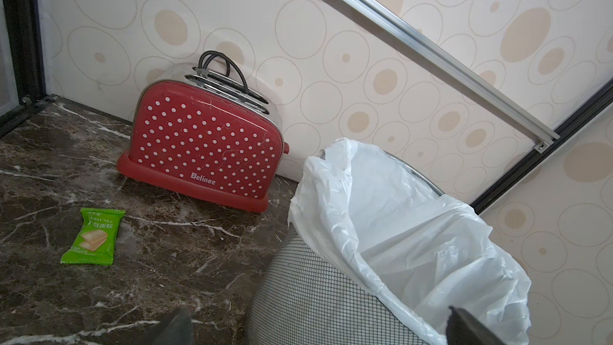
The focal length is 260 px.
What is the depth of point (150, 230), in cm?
42.1
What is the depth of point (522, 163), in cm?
80.0
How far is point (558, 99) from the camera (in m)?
0.687
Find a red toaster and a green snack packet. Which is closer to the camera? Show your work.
Red toaster: pixel (207, 146), depth ≈ 44.9 cm
Green snack packet: pixel (93, 248), depth ≈ 35.3 cm
Comparison: 35.3 < 44.9
Closer to the camera: green snack packet
